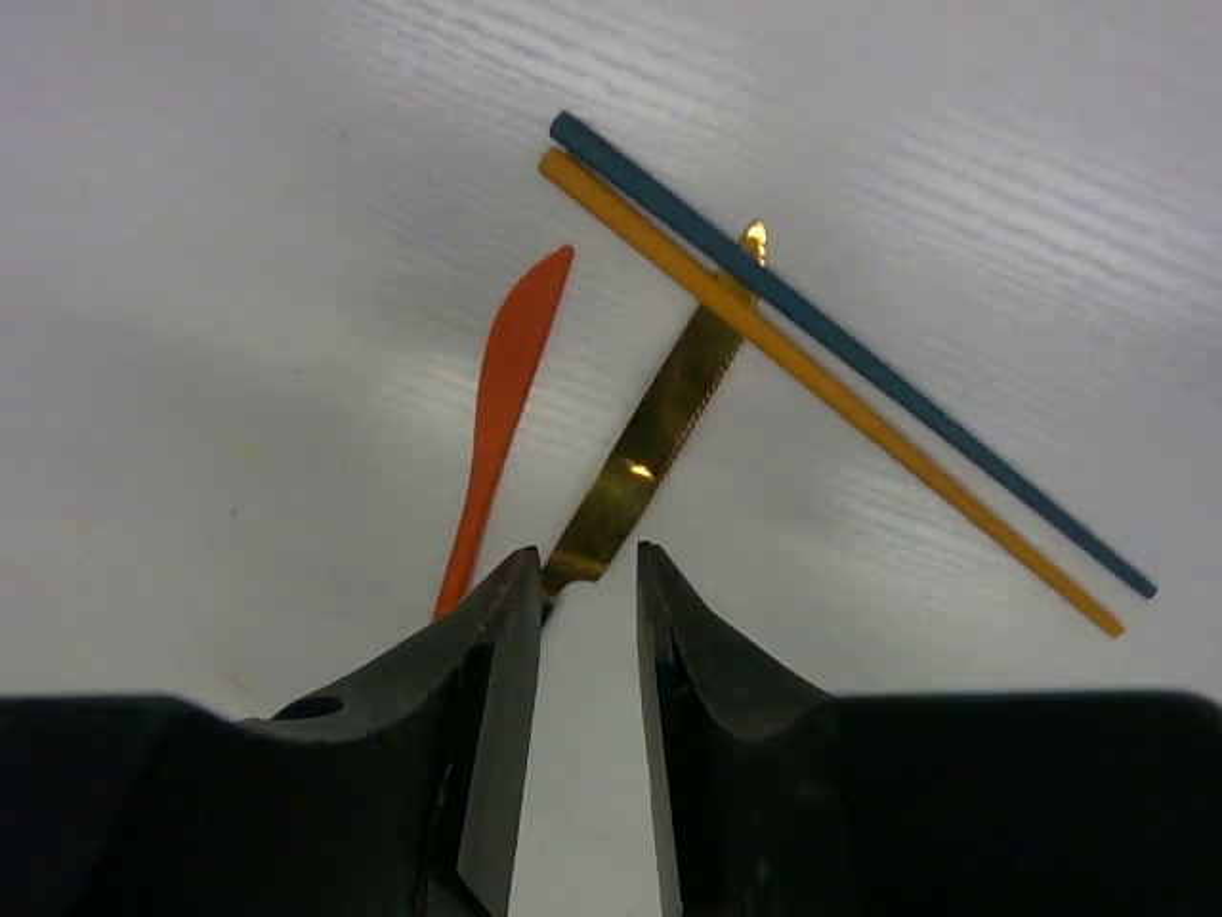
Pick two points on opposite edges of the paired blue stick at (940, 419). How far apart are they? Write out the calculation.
Actual size ≈ 19.0 cm
Edge pixels: (554, 119), (1155, 587)
Apparent size = √((1155 - 554)² + (587 - 119)²) = 762 px
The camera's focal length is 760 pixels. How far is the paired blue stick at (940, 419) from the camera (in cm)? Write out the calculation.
Distance = focal length × actual size / apparent size = 760 × 19.0 / 762 = 19.0 cm
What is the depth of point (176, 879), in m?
0.04
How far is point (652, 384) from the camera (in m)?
0.19
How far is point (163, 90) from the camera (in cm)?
18.8
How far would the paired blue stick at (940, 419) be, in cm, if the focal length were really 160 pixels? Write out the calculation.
Distance = focal length × actual size / apparent size = 160 × 19.0 / 762 = 4.0 cm
